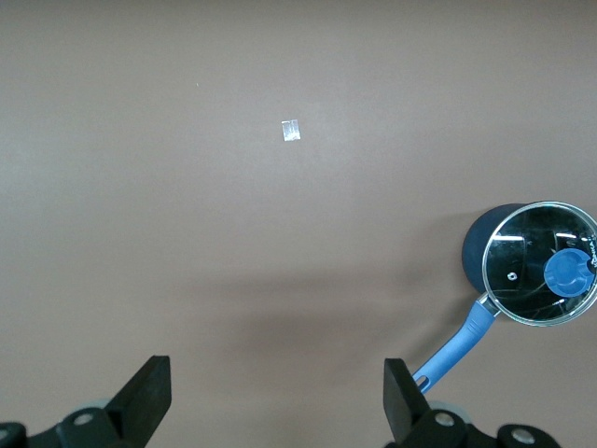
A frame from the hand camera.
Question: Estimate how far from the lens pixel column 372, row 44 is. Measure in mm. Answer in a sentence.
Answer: Looking through the camera, pixel column 372, row 44 is about 542 millimetres away.

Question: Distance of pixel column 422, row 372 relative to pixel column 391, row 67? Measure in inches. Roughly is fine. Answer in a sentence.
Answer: The actual distance between pixel column 391, row 67 and pixel column 422, row 372 is close to 17 inches.

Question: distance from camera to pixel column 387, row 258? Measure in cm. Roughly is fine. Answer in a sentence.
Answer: The z-distance from the camera to pixel column 387, row 258 is 57 centimetres.

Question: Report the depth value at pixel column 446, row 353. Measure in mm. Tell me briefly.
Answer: Pixel column 446, row 353 sits 481 millimetres from the camera.

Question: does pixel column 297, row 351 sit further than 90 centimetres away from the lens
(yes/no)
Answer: No

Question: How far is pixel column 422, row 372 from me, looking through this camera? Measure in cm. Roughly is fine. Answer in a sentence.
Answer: Measured from the camera, pixel column 422, row 372 is 48 centimetres away.

